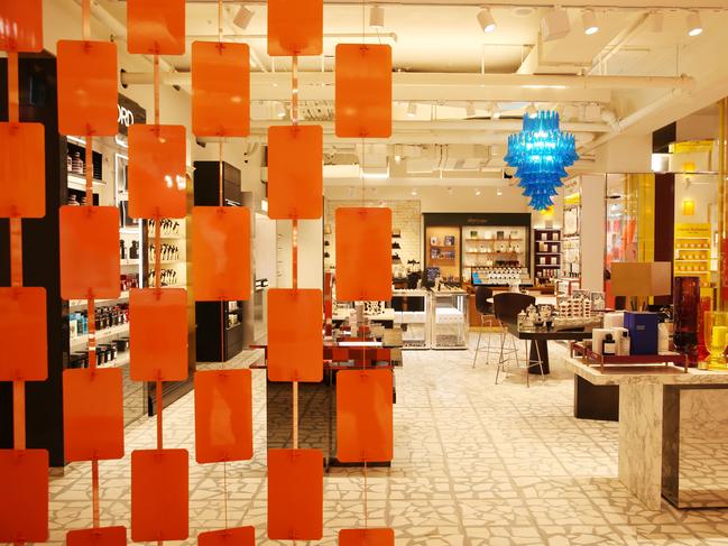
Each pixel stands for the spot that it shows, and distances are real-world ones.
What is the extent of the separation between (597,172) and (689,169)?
4.53ft

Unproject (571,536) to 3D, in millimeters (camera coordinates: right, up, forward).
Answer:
(1103, -1401, 3164)

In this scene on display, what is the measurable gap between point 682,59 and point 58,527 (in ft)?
24.0

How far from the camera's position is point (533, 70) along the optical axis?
263 inches

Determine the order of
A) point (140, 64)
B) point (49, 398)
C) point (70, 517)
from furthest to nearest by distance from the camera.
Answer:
point (140, 64) > point (49, 398) > point (70, 517)

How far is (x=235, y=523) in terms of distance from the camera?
3.33m

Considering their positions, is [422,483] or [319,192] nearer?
[319,192]

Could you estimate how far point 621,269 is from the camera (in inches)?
174

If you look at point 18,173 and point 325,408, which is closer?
point 18,173

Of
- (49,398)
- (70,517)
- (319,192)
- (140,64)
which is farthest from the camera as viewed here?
(140,64)

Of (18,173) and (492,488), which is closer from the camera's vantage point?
(18,173)

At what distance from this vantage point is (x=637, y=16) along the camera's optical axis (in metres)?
5.28

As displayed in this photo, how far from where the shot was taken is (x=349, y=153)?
1284 centimetres

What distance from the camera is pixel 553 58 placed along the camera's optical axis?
19.4ft

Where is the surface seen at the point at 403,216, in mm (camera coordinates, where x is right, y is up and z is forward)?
(1004, 1434, 15227)

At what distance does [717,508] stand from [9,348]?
3.79 metres

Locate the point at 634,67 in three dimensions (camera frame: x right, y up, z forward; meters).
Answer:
(3.48, 2.64, 7.67)

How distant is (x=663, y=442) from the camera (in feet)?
11.2

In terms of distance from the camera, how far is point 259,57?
7.41m

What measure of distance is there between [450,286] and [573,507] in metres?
7.12

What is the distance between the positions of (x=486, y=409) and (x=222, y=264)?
4268 mm

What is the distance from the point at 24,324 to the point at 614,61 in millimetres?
7493

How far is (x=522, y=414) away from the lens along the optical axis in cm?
565
